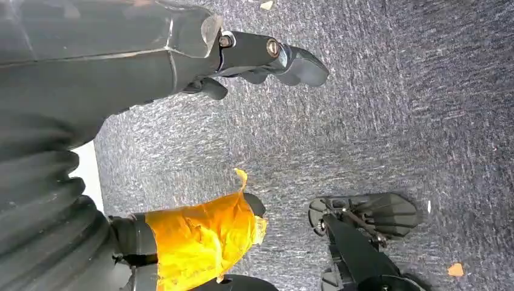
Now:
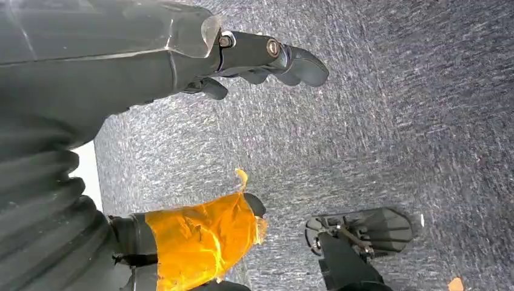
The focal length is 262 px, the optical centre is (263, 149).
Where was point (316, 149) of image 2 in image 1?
[324, 129]
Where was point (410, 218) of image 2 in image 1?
[417, 204]
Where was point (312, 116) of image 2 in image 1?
[322, 95]
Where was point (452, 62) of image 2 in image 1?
[480, 44]
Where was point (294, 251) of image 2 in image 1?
[295, 231]
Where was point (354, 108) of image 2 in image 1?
[368, 89]
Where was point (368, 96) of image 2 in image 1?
[384, 76]
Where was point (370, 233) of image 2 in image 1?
[375, 217]
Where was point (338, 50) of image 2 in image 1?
[355, 25]
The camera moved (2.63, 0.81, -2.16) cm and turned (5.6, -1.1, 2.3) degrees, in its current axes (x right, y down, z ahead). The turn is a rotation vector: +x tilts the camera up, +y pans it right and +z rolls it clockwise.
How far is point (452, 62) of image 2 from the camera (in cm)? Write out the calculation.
In image 1: (480, 44)
Lens distortion: small
Without the rotation = (480, 44) rotated by (-5.6, 1.1, -2.3) degrees = (477, 63)
Parallax in x = 477 − 452 = 25 px
Pixels from centre = 477 − 263 = 214 px
Depth = (focal length × move right − pixels from centre × move ahead) ÷ parallax = (262 × 2.63 − 214 × (-2.16)) ÷ 25 = (689.06 − (-462.24)) ÷ 25 = 1151.3 ÷ 25 = 46.1 cm
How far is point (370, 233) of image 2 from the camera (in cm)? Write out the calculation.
In image 1: (375, 217)
Lens distortion: small
Without the rotation = (375, 217) rotated by (-5.6, 1.1, -2.3) degrees = (388, 241)
Parallax in x = 388 − 370 = 18 px
Pixels from centre = 388 − 263 = 125 px
Depth = (focal length × move right − pixels from centre × move ahead) ÷ parallax = (262 × 2.63 − 125 × (-2.16)) ÷ 18 = (689.06 − (-270)) ÷ 18 = 959.06 ÷ 18 = 53.3 cm
